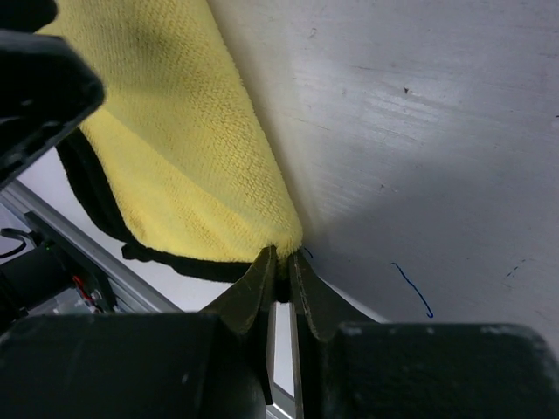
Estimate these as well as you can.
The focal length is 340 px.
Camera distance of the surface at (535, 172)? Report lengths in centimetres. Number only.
8.0
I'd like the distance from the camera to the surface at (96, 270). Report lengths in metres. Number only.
0.362
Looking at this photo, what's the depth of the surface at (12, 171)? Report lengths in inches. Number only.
2.6
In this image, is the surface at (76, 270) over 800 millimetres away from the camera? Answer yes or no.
No.
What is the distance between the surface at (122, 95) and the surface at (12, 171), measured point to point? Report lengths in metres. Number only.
0.088
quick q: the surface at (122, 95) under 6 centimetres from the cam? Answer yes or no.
No.
